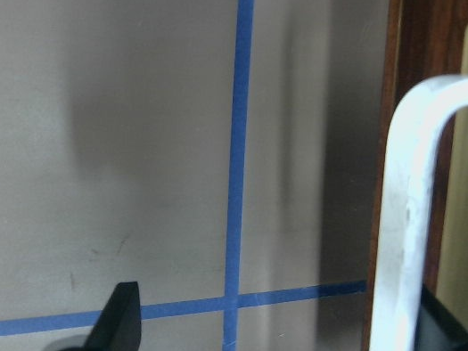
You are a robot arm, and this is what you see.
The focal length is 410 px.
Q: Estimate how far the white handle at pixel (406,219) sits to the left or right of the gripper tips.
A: Right by 4.4cm
